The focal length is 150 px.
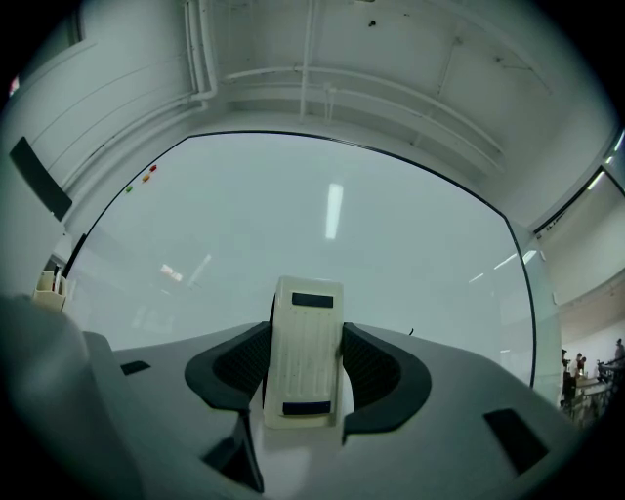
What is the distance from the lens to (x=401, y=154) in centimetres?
119.7

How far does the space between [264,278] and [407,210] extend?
230mm

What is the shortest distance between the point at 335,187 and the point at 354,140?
4.678ft

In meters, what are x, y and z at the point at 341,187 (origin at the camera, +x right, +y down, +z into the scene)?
(0.050, -0.100, 0.224)

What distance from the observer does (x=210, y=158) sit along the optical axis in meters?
0.291

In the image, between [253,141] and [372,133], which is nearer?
[253,141]

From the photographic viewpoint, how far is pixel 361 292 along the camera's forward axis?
14.2cm

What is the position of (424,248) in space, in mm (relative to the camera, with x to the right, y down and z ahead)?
(154, -2, 170)

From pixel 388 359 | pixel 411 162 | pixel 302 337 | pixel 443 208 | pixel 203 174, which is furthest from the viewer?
pixel 411 162

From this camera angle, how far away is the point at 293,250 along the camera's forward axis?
16.4 centimetres

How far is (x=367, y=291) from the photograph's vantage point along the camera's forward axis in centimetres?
14.2

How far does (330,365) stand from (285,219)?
0.165m

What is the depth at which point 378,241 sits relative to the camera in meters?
0.173

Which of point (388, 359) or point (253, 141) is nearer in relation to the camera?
point (388, 359)

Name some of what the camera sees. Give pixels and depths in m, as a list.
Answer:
- eraser (305, 351): 0.097 m

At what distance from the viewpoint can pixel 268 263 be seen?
0.511 feet

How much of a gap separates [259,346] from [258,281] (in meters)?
0.069

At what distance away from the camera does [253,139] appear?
1.107 feet
